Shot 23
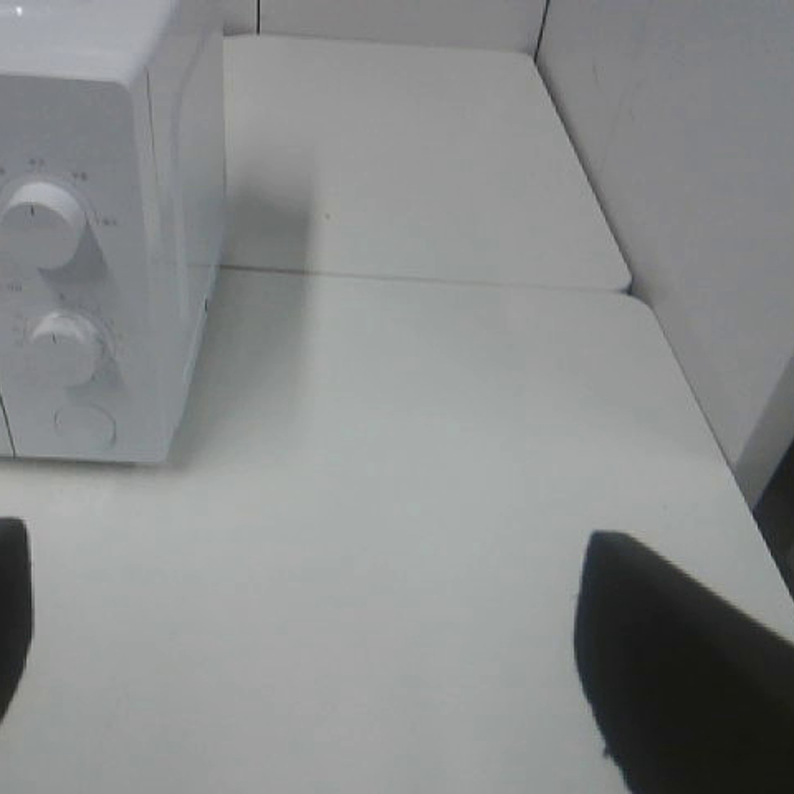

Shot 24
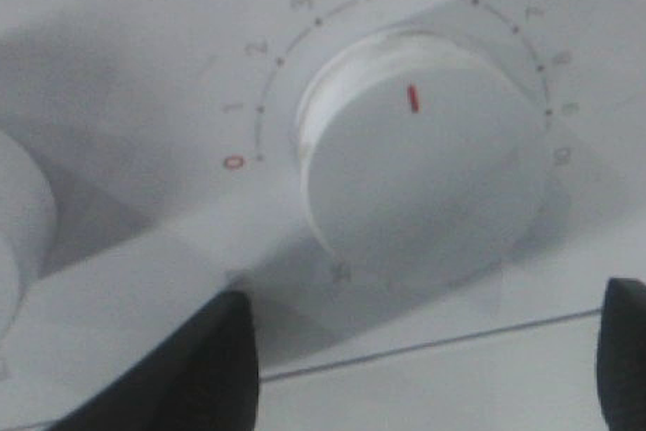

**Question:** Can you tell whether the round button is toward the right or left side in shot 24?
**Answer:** Right.

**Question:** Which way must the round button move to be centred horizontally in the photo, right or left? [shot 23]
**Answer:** Right.

